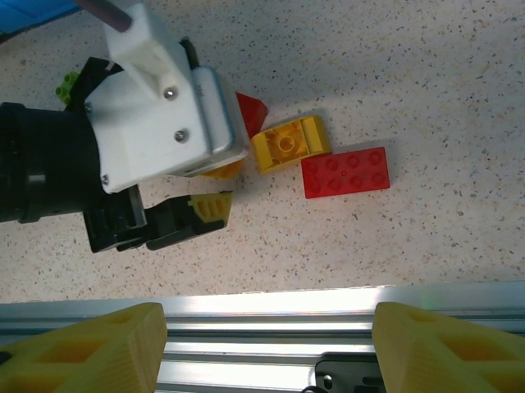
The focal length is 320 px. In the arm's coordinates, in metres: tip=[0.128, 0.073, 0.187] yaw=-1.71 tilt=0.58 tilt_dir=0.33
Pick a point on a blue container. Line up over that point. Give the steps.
Blue container: pixel (19, 14)
Spot straight below the gripper: (330, 251)
Offset right in the image ≈ -0.299 m
Offset up in the image ≈ 0.237 m
Image right, in the arm's axes = (cos(yaw), sin(yaw)) = (cos(-1.71), sin(-1.71)) = (-0.139, -0.990)
Image up, in the arm's axes = (-sin(yaw), cos(yaw)) = (0.990, -0.139)
Move = offset right × image right + offset up × image up = -0.299 × (-0.139, -0.990) + 0.237 × (0.990, -0.139) = (0.276, 0.263) m
New position = tip + move = (0.128, 0.073) + (0.276, 0.263) = (0.404, 0.336) m
Distance to move = √(0.276² + 0.263²) = 0.381 m
Lined up to begin with (within 0.02 m)? 0.381 ≥ 0.02, so no
